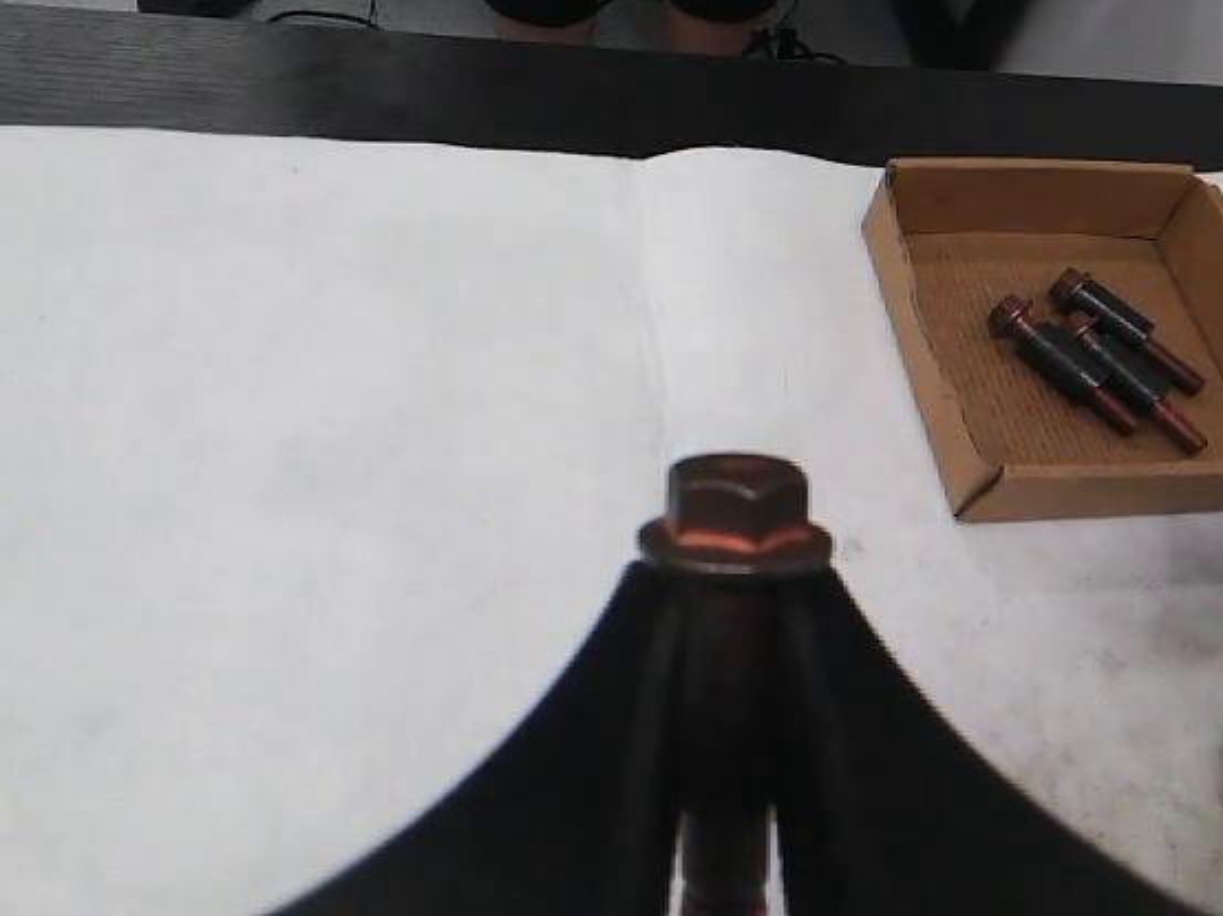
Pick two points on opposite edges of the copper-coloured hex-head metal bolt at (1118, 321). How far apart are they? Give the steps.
Actual size ≈ 7.1 cm
Edge pixels: (1057, 281), (1202, 377)
Size in the image = √((1202 − 1057)² + (377 − 281)²) = 174 px
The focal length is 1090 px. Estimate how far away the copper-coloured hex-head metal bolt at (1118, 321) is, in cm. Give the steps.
Depth = focal length × actual size ÷ size in the image = 1090 × 7.1 ÷ 174 = 44.5 cm
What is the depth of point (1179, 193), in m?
0.503
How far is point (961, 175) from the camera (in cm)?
47.3
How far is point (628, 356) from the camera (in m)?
0.419
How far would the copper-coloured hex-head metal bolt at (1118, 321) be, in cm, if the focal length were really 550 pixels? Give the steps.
Depth = focal length × actual size ÷ size in the image = 550 × 7.1 ÷ 174 = 22.4 cm
